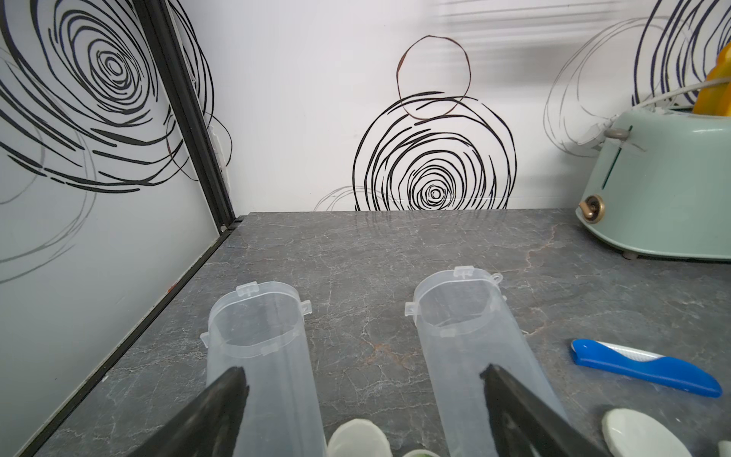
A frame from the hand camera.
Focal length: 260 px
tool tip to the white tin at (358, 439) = 0.125 meters.
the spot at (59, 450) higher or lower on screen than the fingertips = Lower.
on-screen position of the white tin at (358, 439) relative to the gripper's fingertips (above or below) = Below.
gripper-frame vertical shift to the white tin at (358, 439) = 0.119 meters down.
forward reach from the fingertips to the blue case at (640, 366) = 0.084 meters.
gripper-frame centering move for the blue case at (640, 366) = 0.240 meters to the right, 0.109 meters down.
